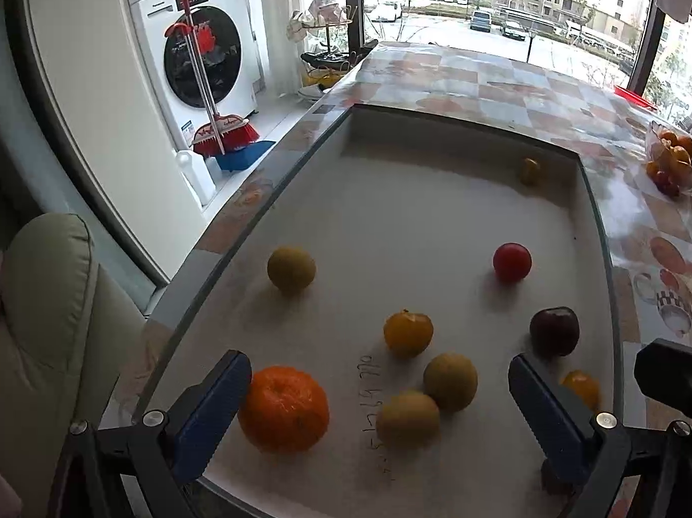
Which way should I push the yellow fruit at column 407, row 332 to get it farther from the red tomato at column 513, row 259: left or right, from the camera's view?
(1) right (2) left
(2) left
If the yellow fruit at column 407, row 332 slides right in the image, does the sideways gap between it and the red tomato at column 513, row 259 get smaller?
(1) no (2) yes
(2) yes
